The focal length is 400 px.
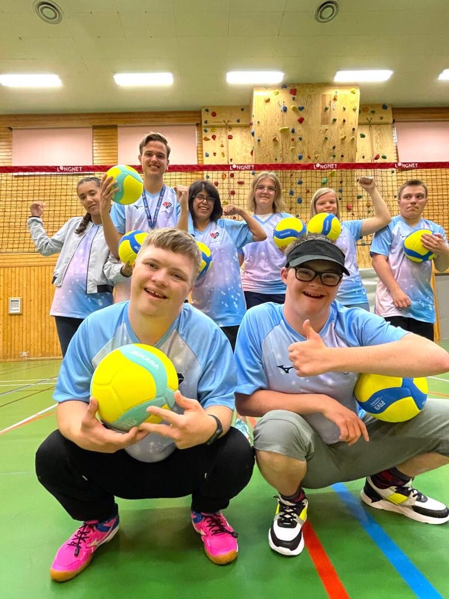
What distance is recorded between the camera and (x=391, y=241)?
3910mm

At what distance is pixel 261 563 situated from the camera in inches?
58.1

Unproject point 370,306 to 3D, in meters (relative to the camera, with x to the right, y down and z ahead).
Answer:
(3.50, 0.16, 9.54)

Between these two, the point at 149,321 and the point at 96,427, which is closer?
the point at 96,427

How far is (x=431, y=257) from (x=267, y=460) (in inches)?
116

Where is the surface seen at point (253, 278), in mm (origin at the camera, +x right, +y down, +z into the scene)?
(291, -213, 3996)

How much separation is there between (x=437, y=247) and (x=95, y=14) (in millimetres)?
8164

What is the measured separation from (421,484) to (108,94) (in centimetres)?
1125

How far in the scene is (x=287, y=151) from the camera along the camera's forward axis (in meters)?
9.91

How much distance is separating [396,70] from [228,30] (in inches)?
177

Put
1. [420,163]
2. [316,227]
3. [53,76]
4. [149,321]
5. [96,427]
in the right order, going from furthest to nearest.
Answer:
[53,76], [420,163], [316,227], [149,321], [96,427]

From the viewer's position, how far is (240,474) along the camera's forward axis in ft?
5.05

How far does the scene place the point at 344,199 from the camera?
10.0 m

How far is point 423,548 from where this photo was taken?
60.6 inches

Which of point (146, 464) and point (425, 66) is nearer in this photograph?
point (146, 464)

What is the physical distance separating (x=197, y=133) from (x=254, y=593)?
1142 cm

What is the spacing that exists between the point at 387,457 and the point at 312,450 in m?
0.38

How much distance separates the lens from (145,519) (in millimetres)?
1866

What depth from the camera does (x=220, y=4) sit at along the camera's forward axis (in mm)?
7797

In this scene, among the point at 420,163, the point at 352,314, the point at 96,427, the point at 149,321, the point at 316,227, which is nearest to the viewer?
the point at 96,427

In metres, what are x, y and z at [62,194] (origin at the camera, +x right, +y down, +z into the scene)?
(-4.22, -2.72, 10.39)

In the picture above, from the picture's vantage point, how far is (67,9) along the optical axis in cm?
779

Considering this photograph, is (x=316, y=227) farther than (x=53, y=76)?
No
